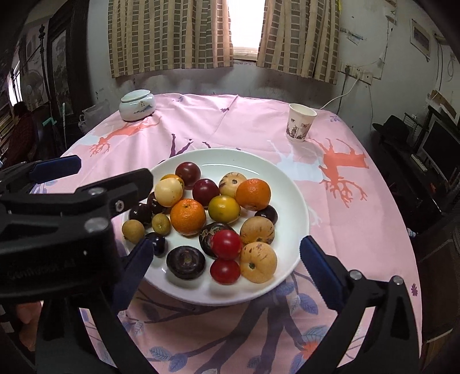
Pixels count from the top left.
I'm trying to figure out which is smaller in real life, the paper cup or the red tomato at column 226, row 242. Which is it?

red tomato

The red tomato at column 226, row 242 is the goal; which way does the white oval plate at column 214, row 162 move relative to the camera: farther or closer?

closer

Up or down in the image: which way must the red tomato at column 226, row 242 move to reach the paper cup?

up

To end up at the paper cup, should the white oval plate at column 214, row 162 be nudged left or right?

right

To get the red tomato at column 226, row 242 onto the white oval plate at column 214, row 162, is the required image direction down or up?

up

